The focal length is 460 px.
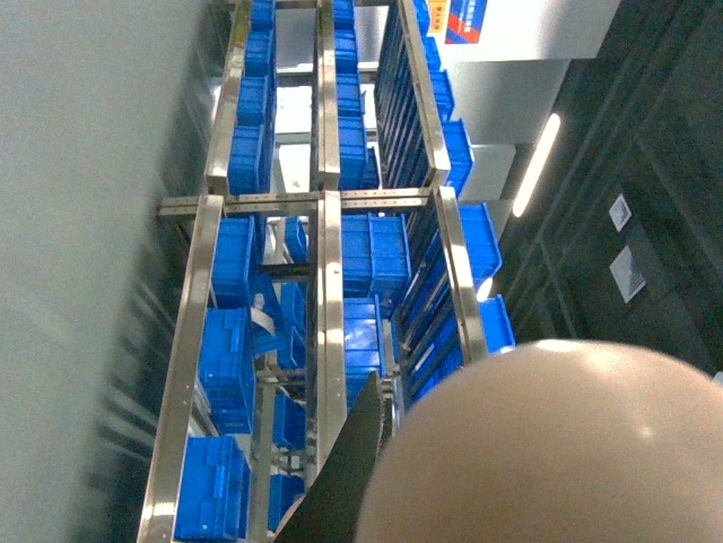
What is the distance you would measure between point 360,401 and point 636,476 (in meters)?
0.06

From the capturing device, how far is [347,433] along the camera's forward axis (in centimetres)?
9.8

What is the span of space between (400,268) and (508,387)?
1.94 metres

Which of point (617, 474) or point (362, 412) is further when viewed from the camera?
point (362, 412)

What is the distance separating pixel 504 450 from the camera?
0.07 m

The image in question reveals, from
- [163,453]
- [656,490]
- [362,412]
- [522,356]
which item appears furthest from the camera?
[163,453]

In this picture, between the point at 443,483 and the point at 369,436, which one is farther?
the point at 369,436

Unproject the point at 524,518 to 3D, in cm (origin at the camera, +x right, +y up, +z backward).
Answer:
(2.0, -3.2, -6.1)

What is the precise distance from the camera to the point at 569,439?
6.6 centimetres

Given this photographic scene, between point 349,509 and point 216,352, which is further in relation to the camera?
point 216,352

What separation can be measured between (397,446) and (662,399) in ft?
0.14

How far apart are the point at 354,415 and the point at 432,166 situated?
2.28 meters

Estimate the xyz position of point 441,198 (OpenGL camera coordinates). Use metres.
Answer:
(0.324, 0.405, -2.178)

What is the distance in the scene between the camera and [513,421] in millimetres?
71

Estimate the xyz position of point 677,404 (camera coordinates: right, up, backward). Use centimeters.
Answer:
(4.5, -1.8, -6.8)

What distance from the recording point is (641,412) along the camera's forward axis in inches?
2.64

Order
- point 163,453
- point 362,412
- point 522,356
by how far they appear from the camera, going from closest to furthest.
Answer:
point 522,356
point 362,412
point 163,453

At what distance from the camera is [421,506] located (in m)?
0.07

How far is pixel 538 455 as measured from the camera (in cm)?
6.5

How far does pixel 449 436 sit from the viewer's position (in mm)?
74

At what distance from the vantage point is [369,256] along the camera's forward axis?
2.03 meters
